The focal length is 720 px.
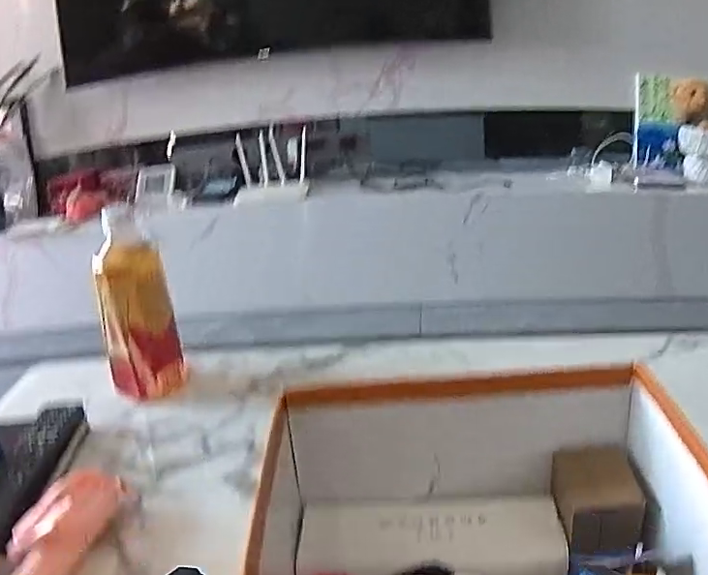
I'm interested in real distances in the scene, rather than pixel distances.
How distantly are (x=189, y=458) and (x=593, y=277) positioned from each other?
149.8 cm

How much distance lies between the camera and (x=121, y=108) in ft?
6.710

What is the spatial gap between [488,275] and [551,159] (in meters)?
0.472

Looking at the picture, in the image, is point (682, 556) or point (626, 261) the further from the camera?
point (626, 261)

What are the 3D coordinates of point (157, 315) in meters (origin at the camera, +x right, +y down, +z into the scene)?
(-0.168, 0.020, 0.605)

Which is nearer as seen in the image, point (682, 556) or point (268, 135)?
point (682, 556)

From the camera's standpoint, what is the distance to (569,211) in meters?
1.783

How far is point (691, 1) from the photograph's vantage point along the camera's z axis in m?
1.772

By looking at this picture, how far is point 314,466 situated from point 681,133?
1.788 meters

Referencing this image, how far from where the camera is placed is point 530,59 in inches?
74.55

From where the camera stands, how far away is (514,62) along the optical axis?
6.245 ft

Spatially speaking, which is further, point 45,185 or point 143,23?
point 45,185

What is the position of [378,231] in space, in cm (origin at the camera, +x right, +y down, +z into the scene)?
(6.1, -14.4, 185.6)

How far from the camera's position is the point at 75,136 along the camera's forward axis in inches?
82.15

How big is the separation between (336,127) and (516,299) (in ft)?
2.290

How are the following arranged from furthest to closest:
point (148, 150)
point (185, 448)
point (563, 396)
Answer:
point (148, 150)
point (185, 448)
point (563, 396)

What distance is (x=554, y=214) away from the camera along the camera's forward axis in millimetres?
1792

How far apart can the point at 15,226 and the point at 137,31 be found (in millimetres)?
694

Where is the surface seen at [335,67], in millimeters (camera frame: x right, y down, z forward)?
(-55, -618, 1958)

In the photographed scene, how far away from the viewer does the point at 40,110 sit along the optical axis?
206.1 cm

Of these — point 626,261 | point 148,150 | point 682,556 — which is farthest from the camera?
point 148,150

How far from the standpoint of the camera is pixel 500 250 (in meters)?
1.837

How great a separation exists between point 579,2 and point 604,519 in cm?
180.0
